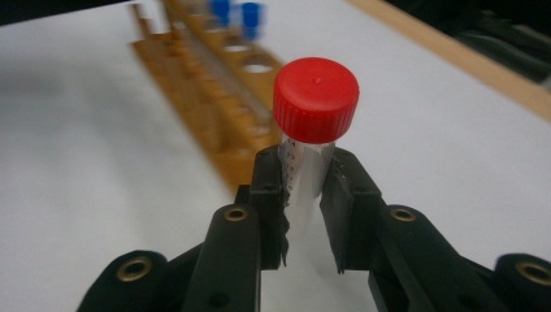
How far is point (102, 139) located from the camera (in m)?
0.26

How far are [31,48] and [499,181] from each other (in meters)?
0.52

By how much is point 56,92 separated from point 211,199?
0.696 feet

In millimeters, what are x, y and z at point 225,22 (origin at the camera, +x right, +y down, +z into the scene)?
(-34, -91, 193)

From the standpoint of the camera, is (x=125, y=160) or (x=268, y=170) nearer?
(x=268, y=170)

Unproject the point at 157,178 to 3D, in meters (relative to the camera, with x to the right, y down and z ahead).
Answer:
(-0.098, 0.020, 0.237)

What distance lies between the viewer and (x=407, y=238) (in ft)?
0.20

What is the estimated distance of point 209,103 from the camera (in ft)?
0.65

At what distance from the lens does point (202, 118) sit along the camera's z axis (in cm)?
24.0

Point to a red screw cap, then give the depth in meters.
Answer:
(316, 99), 0.054 meters

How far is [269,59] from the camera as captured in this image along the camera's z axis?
201 millimetres

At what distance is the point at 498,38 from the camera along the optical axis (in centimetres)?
160.9

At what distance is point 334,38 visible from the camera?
0.38m

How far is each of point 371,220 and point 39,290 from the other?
218mm

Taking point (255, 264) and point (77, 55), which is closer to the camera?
point (255, 264)

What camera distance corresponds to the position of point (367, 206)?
0.07m

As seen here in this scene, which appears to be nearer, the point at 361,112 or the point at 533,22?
the point at 361,112

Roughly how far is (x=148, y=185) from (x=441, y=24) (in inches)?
65.62
